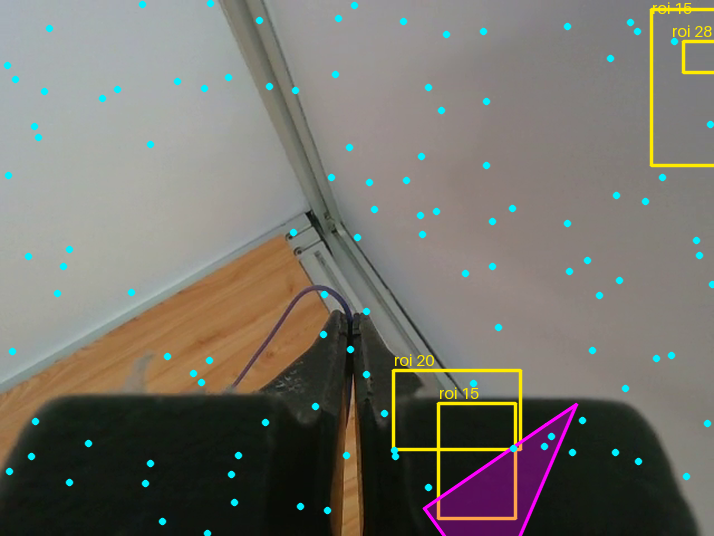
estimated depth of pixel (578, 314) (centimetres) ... 19.4
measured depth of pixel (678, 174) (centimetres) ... 11.2
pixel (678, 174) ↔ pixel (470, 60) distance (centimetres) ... 8.5
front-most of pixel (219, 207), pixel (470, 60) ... pixel (470, 60)
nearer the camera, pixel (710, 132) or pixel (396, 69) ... pixel (710, 132)
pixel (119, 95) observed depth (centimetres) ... 39.8
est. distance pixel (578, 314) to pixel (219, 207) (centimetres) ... 45.6
